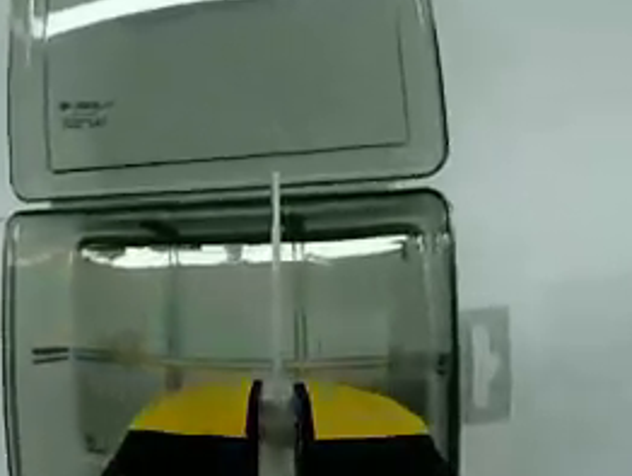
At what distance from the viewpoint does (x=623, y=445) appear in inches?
7.07

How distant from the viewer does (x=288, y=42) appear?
0.167m

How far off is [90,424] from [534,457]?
0.622ft

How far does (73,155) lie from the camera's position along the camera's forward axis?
179mm

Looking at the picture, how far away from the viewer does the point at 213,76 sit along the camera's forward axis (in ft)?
0.565

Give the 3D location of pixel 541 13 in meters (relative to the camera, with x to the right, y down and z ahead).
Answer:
(0.110, -0.101, 0.207)

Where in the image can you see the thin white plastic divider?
(276, 291)

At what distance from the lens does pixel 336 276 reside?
20.1cm

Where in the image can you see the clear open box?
(227,317)

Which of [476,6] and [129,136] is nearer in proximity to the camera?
[129,136]

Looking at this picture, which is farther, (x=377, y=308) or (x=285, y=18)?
(x=377, y=308)

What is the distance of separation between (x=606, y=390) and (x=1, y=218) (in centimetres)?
29.3

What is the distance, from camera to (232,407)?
0.098 metres

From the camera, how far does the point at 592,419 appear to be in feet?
0.602

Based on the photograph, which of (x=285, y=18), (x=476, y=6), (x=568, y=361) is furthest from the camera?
(x=476, y=6)

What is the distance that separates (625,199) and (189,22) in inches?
7.67

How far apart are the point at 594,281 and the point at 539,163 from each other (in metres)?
0.056

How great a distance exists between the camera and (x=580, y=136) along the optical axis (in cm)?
19.9

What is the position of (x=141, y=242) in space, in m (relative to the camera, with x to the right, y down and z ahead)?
(-0.074, 0.003, 0.209)
